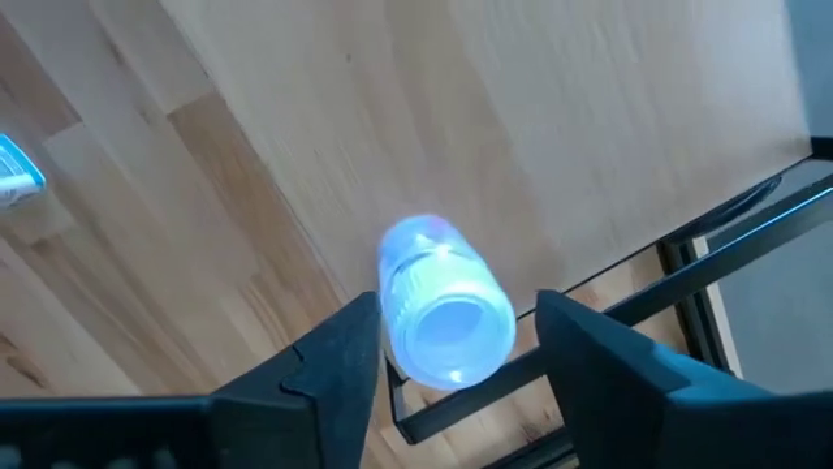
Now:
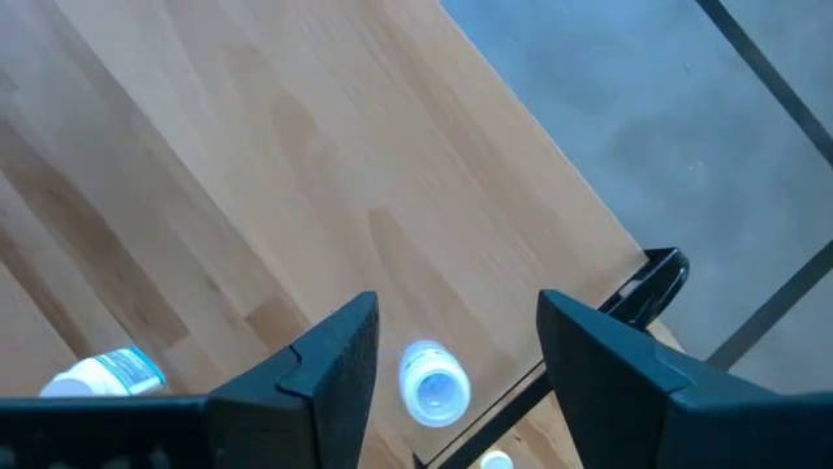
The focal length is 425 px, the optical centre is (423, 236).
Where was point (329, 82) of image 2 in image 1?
out of view
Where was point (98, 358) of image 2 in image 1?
out of view
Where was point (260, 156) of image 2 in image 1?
out of view
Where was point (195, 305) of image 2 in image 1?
[90, 81]
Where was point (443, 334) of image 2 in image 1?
[469, 206]
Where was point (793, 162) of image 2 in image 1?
out of view
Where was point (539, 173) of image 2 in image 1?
out of view
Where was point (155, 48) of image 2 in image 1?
out of view
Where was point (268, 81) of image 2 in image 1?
out of view
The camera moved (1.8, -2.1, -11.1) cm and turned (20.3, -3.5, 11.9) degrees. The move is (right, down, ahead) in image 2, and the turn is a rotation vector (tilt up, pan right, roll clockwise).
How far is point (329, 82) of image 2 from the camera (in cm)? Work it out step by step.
In image 1: out of view, so can't triangulate
Depth by eye ~ 27.0 cm
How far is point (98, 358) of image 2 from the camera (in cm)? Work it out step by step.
In image 1: out of view, so can't triangulate
Depth by eye ~ 32.6 cm
